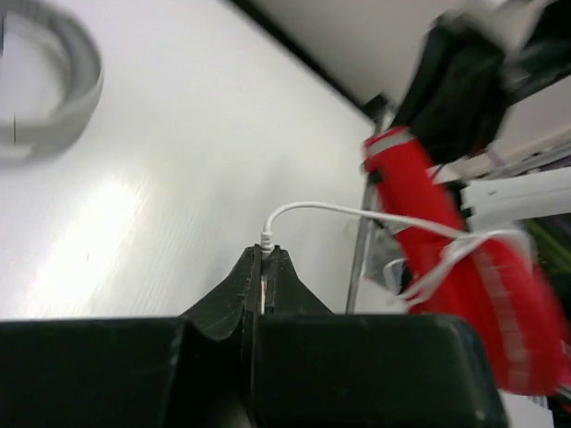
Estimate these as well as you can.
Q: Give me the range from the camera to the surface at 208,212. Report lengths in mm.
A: 472mm
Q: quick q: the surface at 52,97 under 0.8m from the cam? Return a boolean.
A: true
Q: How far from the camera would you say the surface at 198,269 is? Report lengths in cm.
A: 43.8cm
